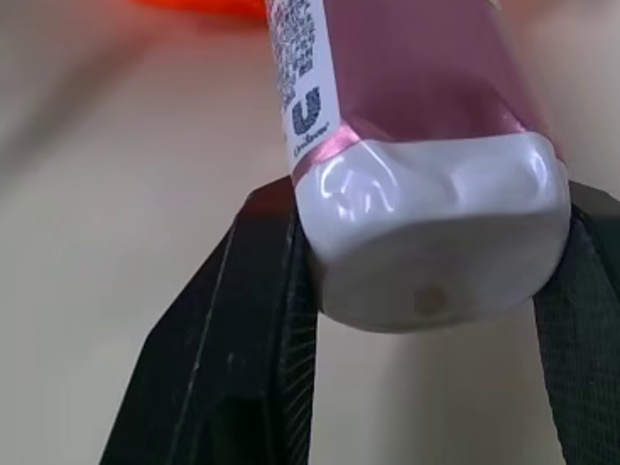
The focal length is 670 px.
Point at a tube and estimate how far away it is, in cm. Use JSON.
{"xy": [377, 63], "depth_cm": 8.0}
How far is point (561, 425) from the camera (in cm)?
7.7
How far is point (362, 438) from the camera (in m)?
0.105
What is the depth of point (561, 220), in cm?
7.4
